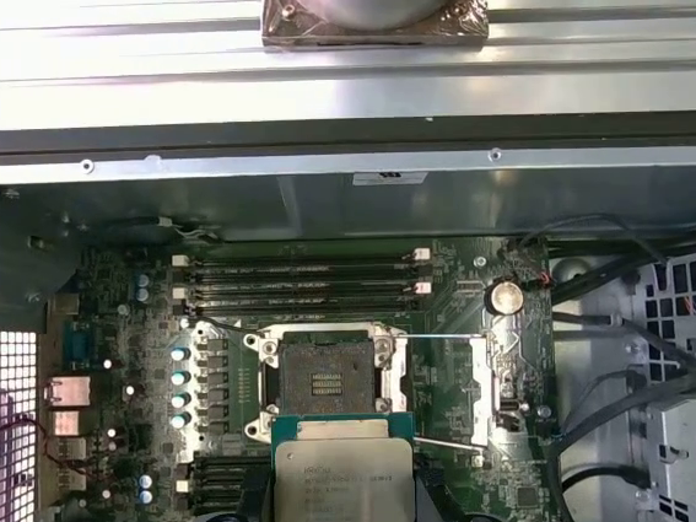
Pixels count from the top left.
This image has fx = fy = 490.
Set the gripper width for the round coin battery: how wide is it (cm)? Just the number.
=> 2.4
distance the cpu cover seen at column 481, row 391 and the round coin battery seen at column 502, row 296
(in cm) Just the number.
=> 6.0
